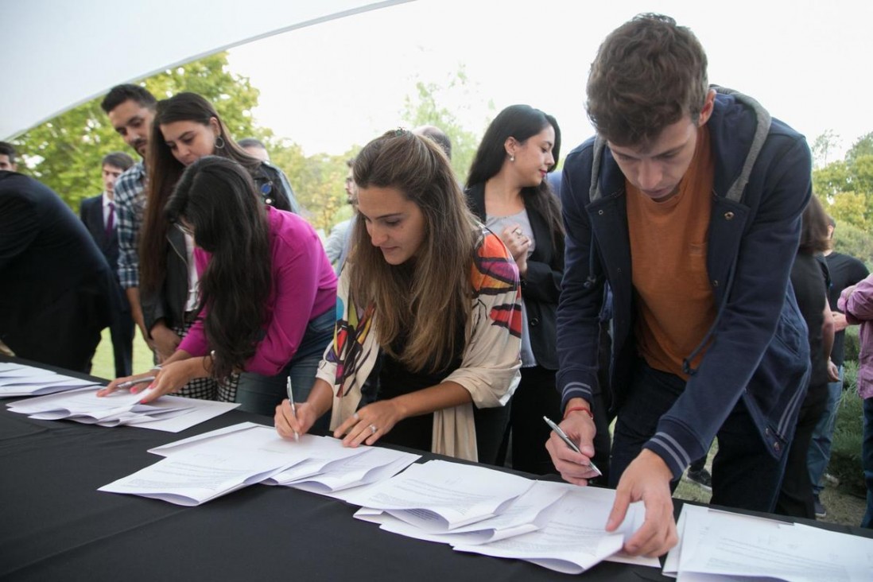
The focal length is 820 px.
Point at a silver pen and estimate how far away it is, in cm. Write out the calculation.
Pixel: (569, 441)
Edges: (543, 417), (602, 475)
Apparent size = sqrt((602 - 543)^2 + (475 - 417)^2) = 83 px
Physical size ≈ 13.0 cm
Depth = focal length * physical size / apparent size = 820 * 13.0 / 83 = 128.4 cm
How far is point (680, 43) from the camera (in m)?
1.19
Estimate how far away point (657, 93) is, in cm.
116.6
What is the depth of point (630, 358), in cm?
155.6
